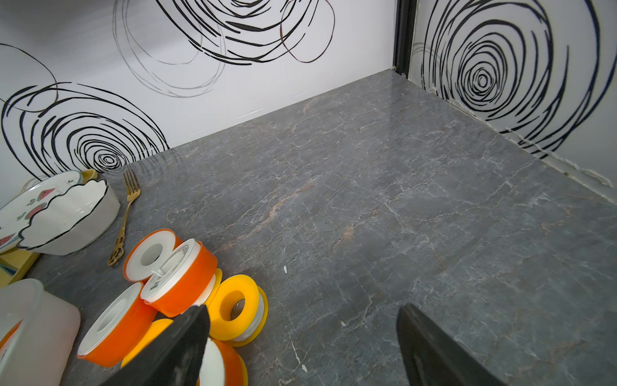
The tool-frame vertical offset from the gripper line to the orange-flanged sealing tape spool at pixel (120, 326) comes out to 4.2 in down.
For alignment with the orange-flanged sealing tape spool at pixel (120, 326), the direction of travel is left.
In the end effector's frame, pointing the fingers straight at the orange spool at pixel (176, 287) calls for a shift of 4.7 in left and 3.1 in down.
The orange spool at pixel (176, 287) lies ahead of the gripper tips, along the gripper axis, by 3.2 in.
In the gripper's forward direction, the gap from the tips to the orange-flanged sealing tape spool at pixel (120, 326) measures 2.6 in.
